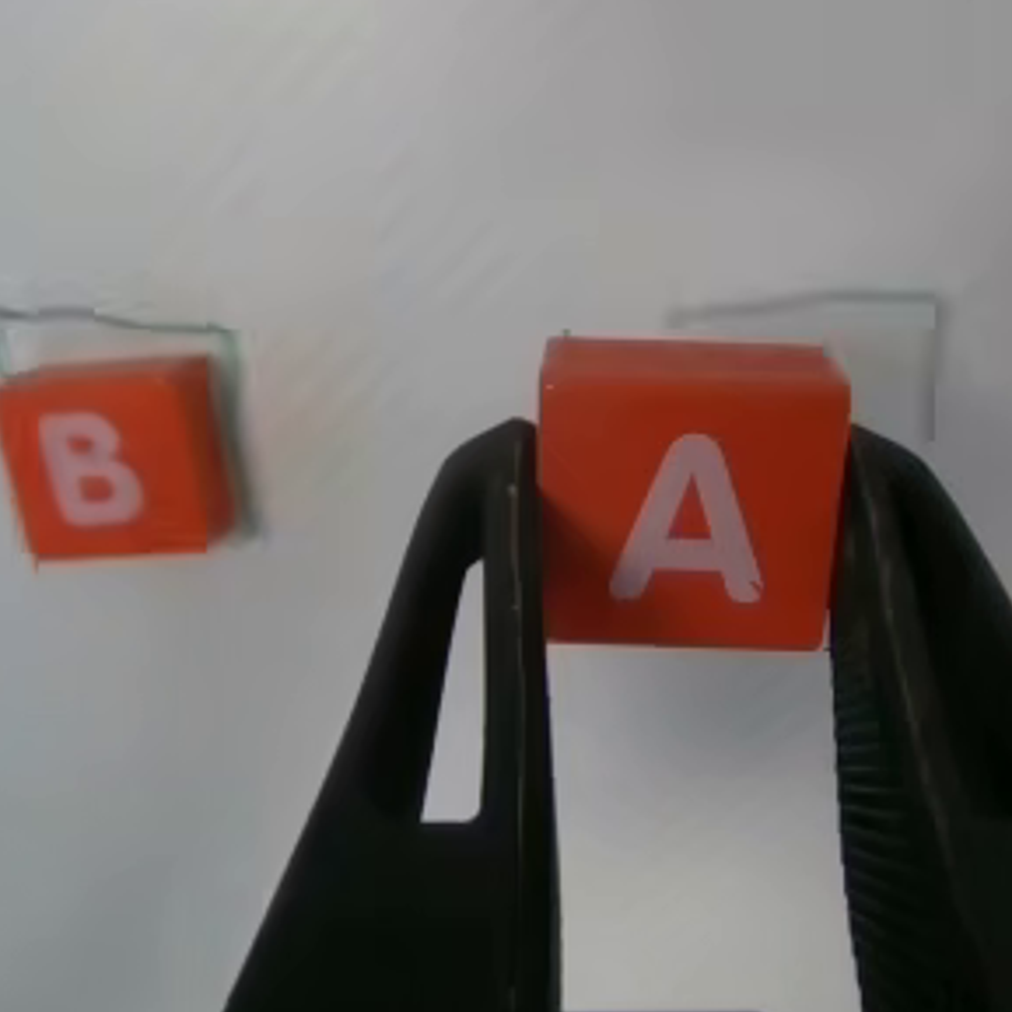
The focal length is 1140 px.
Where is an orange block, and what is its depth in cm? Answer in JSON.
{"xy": [103, 425], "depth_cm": 16.9}
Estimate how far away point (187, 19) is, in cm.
16.3
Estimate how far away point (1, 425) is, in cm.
17.0
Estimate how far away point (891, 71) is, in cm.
16.2
